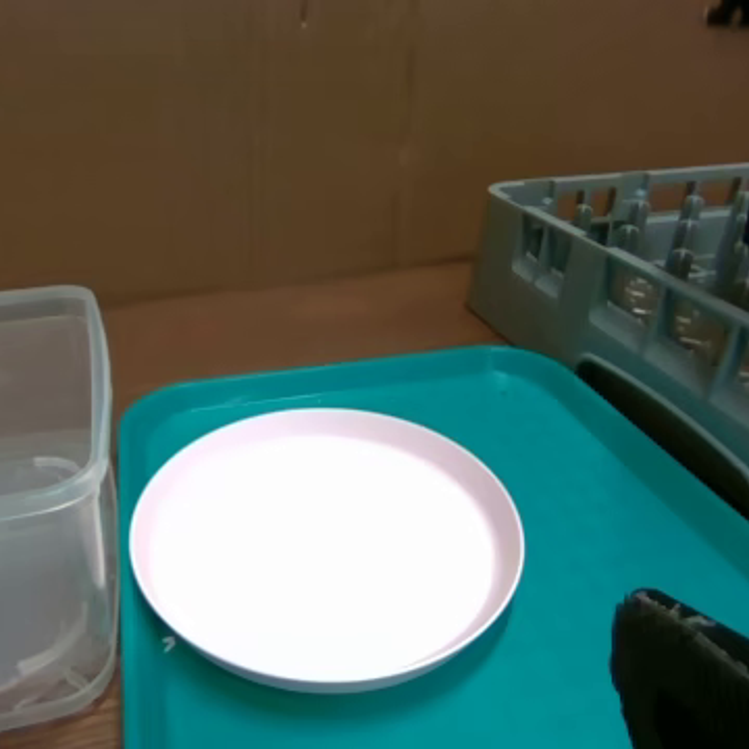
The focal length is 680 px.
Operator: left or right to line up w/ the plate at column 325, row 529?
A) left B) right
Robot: B)
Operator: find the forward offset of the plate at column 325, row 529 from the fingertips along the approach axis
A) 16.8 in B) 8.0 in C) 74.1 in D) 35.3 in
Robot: B)
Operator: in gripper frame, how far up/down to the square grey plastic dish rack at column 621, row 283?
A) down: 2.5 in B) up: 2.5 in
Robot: A)
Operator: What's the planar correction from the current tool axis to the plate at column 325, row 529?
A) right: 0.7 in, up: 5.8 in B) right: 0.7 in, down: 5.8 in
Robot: B)
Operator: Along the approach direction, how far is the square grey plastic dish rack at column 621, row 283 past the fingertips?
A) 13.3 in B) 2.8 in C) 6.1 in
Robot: A)
